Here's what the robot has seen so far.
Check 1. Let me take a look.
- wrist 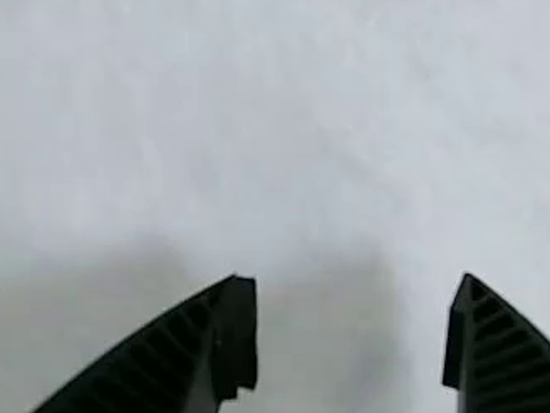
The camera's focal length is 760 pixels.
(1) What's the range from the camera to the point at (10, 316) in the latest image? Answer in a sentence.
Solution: The point at (10, 316) in the latest image appears at a camera distance of 143 millimetres.
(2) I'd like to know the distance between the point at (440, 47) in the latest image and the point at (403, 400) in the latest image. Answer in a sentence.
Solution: As the crow flies, the point at (440, 47) in the latest image to the point at (403, 400) in the latest image is 66 millimetres.
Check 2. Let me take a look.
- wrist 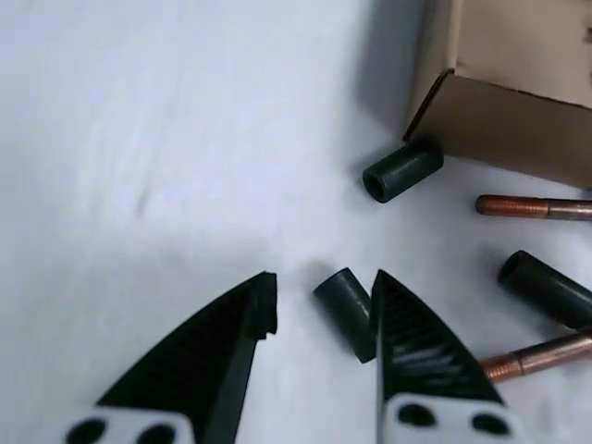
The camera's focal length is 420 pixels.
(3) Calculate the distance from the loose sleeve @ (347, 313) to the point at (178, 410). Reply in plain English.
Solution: Straight-line distance, the loose sleeve @ (347, 313) to the point at (178, 410): 90 millimetres.
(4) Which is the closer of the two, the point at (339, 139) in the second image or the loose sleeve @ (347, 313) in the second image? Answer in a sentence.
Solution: Of the point at (339, 139) in the second image and the loose sleeve @ (347, 313) in the second image, the shallower in depth is the loose sleeve @ (347, 313) in the second image.
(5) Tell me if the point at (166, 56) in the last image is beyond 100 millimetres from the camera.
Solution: yes
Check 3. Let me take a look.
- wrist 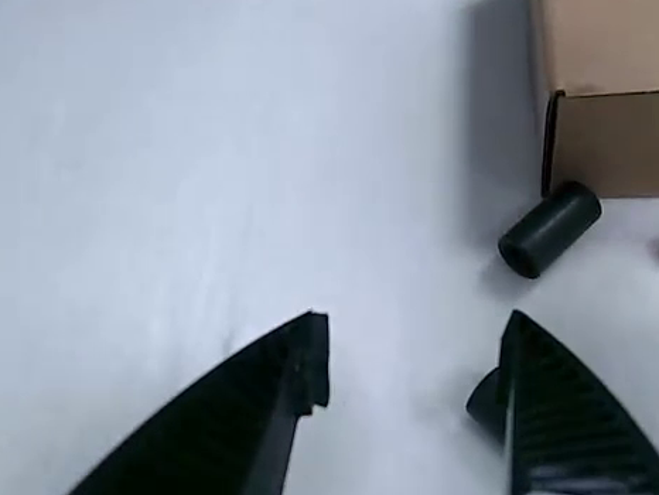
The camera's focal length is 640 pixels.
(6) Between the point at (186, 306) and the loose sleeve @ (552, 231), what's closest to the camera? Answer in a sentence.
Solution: Out of the point at (186, 306) and the loose sleeve @ (552, 231), closest to the camera is the loose sleeve @ (552, 231).
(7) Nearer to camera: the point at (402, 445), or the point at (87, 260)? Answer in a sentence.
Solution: Between the point at (402, 445) and the point at (87, 260), the one more in the foreground is the point at (402, 445).
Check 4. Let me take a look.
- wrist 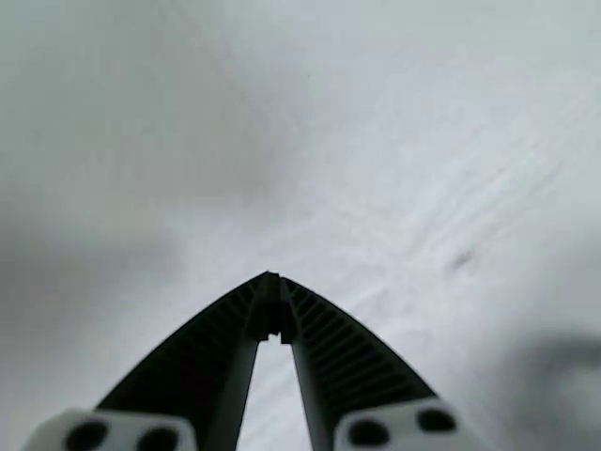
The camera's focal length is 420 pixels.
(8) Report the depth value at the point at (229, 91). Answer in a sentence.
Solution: From where the picture was taken, the point at (229, 91) is about 165 millimetres away.
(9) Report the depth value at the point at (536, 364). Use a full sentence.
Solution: The distance between the camera and the point at (536, 364) comes out to 176 millimetres.
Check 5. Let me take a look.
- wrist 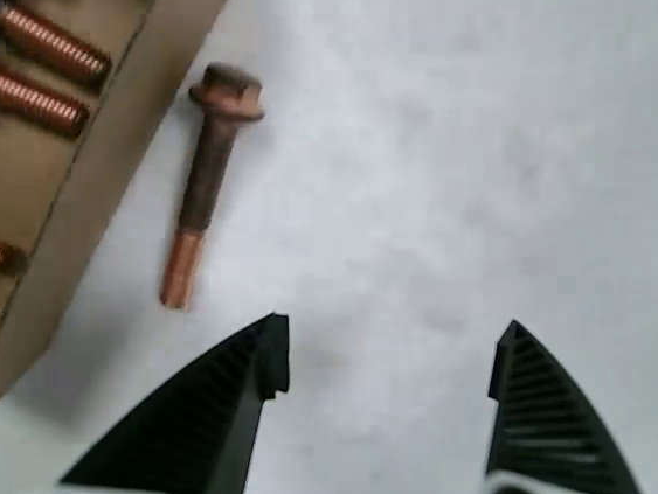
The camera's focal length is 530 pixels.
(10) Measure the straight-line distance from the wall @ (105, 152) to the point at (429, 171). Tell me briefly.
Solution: The wall @ (105, 152) and the point at (429, 171) are 91 millimetres apart.
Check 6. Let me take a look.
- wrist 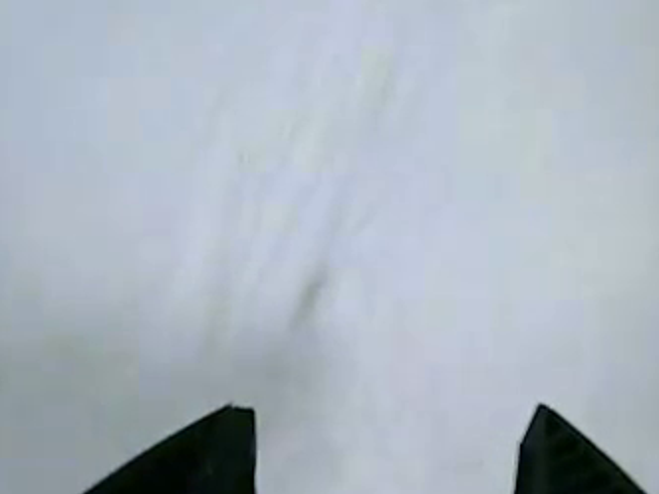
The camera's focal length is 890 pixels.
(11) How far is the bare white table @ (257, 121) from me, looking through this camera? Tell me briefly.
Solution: The bare white table @ (257, 121) sits 210 millimetres from the camera.
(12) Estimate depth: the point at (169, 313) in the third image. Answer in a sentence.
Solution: The depth of the point at (169, 313) in the third image is 240 millimetres.
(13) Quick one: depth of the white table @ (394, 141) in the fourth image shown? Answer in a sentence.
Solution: Seen from the camera, the white table @ (394, 141) in the fourth image shown lies at a depth of 173 millimetres.
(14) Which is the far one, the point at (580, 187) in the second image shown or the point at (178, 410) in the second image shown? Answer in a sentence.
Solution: Of the two, the point at (580, 187) in the second image shown and the point at (178, 410) in the second image shown, the farther is the point at (580, 187) in the second image shown.
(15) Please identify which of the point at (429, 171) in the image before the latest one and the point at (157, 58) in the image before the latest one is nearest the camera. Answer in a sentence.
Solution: Between the point at (429, 171) in the image before the latest one and the point at (157, 58) in the image before the latest one, the one more in the foreground is the point at (157, 58) in the image before the latest one.
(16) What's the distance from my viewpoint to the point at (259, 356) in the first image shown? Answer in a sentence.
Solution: The point at (259, 356) in the first image shown appears at a camera distance of 138 millimetres.
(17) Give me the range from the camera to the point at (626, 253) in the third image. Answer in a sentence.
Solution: The camera is separated from the point at (626, 253) in the third image by 214 millimetres.
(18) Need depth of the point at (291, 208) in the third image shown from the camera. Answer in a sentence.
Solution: The camera sees the point at (291, 208) in the third image shown at a depth of 258 millimetres.
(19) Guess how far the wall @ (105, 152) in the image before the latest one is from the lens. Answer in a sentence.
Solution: The wall @ (105, 152) in the image before the latest one appears at a camera distance of 125 millimetres.
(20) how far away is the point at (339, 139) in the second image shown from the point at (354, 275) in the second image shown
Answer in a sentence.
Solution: The distance from the point at (354, 275) in the second image shown to the point at (339, 139) in the second image shown is 73 millimetres.
